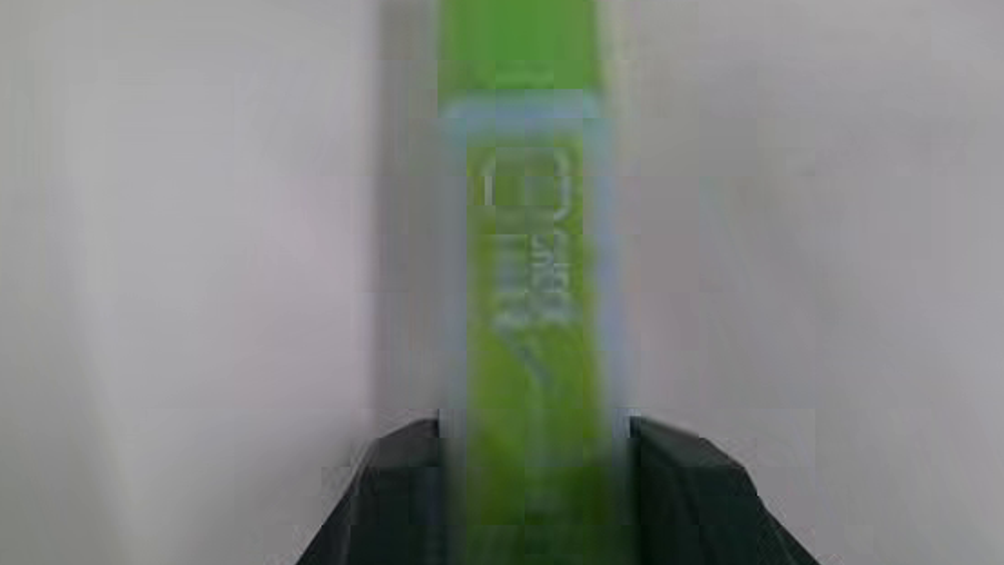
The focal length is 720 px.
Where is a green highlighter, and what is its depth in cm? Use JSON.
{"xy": [536, 420], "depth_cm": 8.5}
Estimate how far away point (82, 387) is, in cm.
11.3
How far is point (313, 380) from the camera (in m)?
0.110
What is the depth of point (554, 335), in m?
0.087
